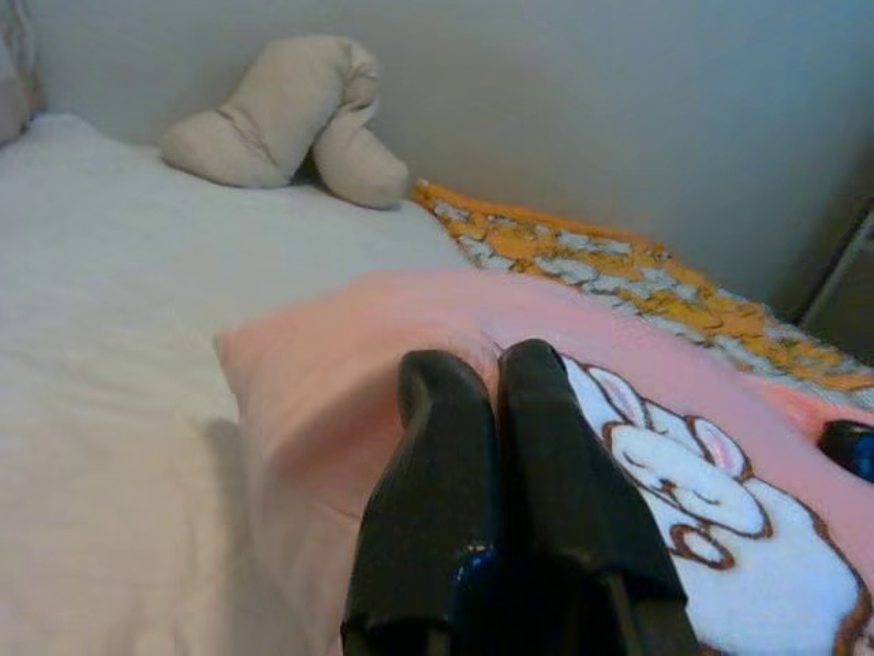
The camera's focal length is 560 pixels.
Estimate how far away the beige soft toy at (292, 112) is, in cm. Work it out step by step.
True size ≈ 28.4 cm
Opposite edges: (281, 187), (304, 37)
Apparent size = √((304 − 281)² + (187 − 37)²) = 152 px
Depth = focal length × true size ÷ apparent size = 560 × 28.4 ÷ 152 = 104.6 cm
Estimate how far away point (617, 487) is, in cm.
6.8
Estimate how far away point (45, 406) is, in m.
0.405
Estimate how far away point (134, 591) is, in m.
0.307
